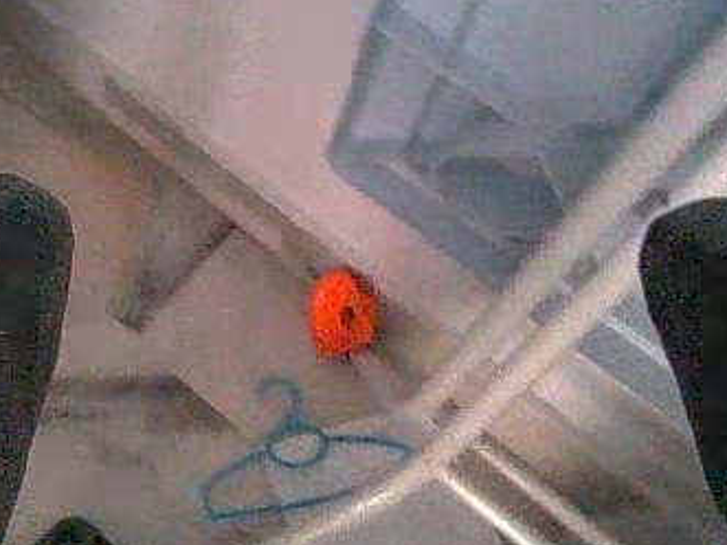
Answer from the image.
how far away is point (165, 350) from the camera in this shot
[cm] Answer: 93.0 cm.
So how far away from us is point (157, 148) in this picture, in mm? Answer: 1044 mm.
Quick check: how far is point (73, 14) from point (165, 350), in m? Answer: 0.414 m.
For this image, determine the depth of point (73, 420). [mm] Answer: 865 mm.
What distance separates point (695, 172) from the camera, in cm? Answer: 46.2 cm.
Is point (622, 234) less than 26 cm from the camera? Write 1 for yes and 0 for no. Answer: 0
